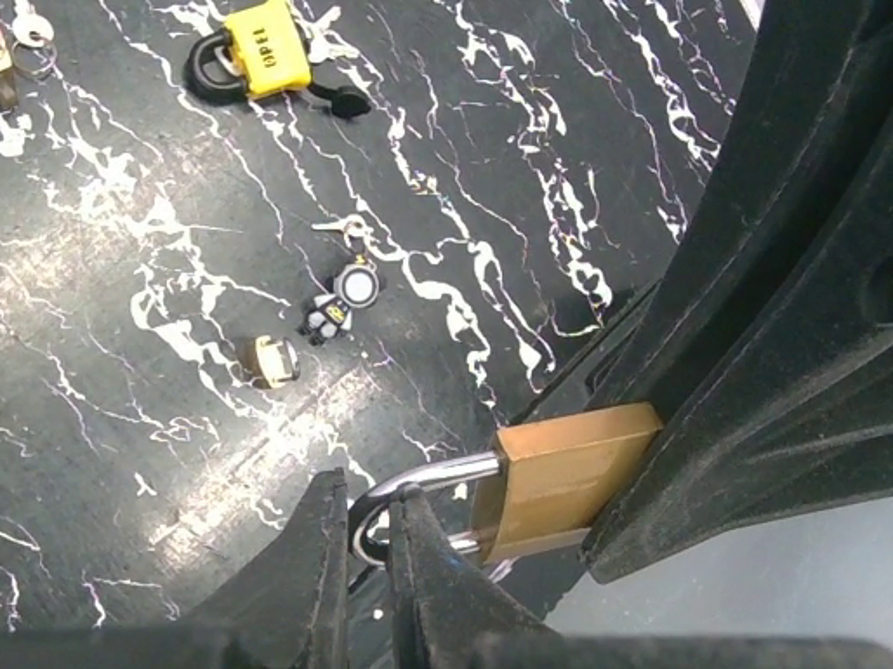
Is the gripper to the left of the lock at column 560, row 461 in the image? (yes/no)
Answer:
yes
